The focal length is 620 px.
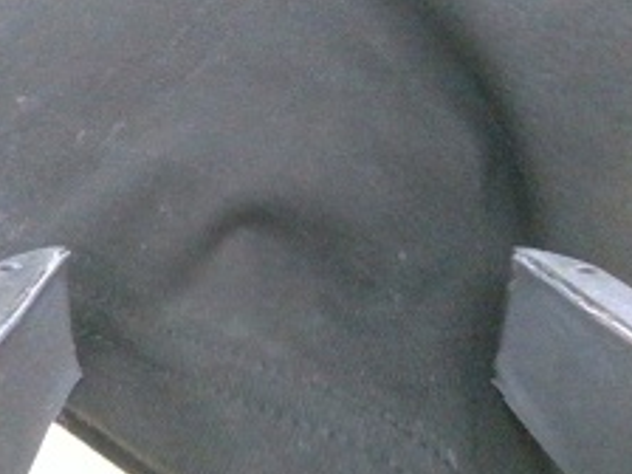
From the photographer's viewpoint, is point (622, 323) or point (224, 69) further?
point (224, 69)

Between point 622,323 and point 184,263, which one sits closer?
point 622,323

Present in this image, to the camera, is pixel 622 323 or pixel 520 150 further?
pixel 520 150

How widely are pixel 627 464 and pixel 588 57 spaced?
78 mm

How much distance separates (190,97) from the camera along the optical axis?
0.124 meters

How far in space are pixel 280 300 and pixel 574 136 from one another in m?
0.061

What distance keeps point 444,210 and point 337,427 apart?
0.151 ft

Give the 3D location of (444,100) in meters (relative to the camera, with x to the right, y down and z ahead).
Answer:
(0.025, -0.027, 0.127)

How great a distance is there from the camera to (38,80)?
12.2 cm

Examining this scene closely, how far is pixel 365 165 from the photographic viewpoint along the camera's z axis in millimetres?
120

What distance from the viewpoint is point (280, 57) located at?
13.0 centimetres

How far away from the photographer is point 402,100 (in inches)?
5.02

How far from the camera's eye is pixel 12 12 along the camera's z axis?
5.14 inches

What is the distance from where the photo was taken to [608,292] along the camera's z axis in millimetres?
85

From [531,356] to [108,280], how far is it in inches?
2.71

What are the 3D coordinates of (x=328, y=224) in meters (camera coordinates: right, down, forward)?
(0.002, -0.002, 0.115)

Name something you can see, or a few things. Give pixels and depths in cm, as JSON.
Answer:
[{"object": "bulging cloth", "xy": [306, 117], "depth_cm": 12.4}]

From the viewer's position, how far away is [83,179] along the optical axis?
113 millimetres
